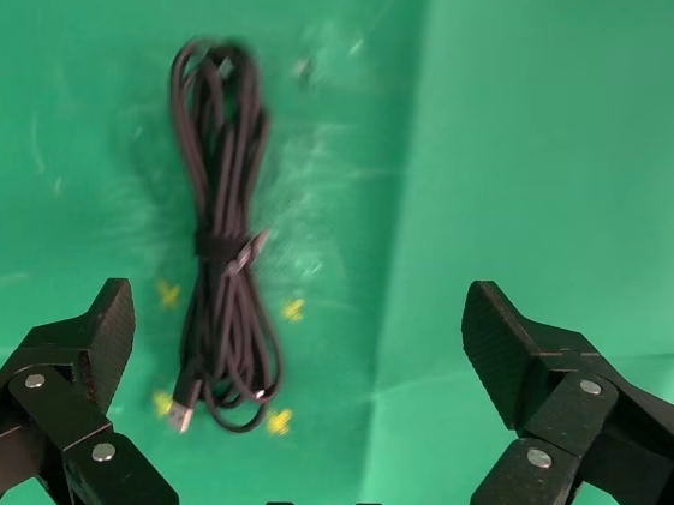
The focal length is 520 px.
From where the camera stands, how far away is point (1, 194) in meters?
0.24

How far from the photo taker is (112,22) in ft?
0.77

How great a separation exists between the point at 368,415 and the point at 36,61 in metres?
0.24

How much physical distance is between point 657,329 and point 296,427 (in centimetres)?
18.0

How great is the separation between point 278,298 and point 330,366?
0.04m

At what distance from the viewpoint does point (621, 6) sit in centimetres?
24.7

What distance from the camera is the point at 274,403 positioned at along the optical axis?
0.26 m

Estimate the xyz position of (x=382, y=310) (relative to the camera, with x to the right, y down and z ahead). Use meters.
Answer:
(0.021, 0.028, 0.257)

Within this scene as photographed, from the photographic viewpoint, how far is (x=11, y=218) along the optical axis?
24.1cm

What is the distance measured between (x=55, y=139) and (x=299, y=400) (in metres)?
0.18

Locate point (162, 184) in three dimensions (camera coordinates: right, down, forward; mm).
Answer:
(-84, -33, 243)

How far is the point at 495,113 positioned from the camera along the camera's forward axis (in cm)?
24.8

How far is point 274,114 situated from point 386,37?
2.37 inches

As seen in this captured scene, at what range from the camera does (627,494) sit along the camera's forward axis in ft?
0.36

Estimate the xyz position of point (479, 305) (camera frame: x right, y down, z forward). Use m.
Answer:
(0.040, 0.015, 0.155)

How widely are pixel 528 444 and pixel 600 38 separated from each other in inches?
8.57

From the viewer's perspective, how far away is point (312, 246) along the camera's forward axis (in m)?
0.25

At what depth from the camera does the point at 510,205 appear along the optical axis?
253 mm
